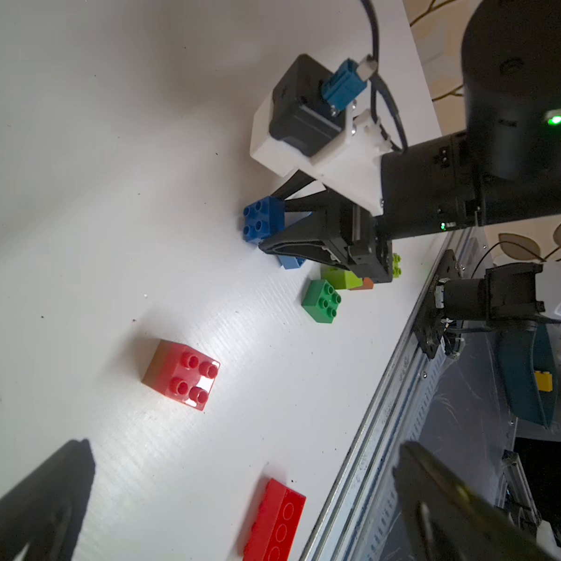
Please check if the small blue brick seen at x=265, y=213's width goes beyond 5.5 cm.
No.

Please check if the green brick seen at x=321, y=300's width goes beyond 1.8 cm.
Yes.

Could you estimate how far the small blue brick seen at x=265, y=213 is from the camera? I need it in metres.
Roughly 0.270 m.

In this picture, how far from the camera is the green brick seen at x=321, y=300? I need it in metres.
Roughly 0.316 m.

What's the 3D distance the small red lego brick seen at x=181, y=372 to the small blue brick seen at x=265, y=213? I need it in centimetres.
Roughly 14.2 cm.

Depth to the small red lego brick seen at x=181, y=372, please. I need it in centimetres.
Roughly 20.0 cm.

